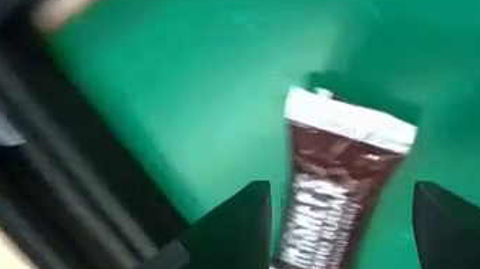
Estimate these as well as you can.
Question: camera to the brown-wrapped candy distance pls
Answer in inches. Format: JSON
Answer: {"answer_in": 5}

